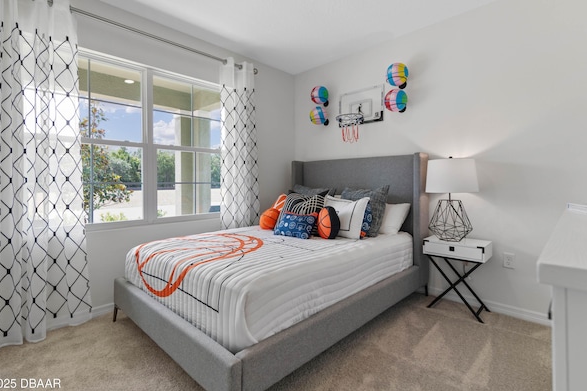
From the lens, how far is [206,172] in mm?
3342

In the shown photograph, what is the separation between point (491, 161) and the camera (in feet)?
8.13

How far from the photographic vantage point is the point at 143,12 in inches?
104

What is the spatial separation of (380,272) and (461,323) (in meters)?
0.74

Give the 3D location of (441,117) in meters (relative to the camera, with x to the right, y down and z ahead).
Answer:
(1.39, -0.73, 2.74)

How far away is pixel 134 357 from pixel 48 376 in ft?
1.40

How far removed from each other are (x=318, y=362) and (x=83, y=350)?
60.5 inches

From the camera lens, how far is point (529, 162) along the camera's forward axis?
90.3 inches

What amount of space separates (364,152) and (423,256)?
127cm

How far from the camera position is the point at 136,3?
2.52 metres

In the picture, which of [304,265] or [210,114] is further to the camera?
[210,114]

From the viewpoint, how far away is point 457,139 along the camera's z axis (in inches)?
105

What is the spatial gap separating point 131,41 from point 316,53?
1.89 metres

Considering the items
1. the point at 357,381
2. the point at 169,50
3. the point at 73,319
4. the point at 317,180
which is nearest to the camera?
the point at 357,381

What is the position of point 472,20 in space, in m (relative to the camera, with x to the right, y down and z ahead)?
(1.57, -1.53, 2.53)

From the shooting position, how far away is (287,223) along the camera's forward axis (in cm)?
266

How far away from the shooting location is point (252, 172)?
3.47 metres

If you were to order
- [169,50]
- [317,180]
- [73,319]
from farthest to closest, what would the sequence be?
[317,180], [169,50], [73,319]

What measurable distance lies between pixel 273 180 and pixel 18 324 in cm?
264

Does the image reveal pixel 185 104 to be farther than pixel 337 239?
Yes

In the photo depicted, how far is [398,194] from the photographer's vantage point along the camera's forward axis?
2.93 metres

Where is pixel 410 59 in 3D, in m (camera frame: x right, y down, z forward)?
(1.17, -1.36, 2.91)

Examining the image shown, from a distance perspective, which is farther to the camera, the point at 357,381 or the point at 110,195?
the point at 110,195
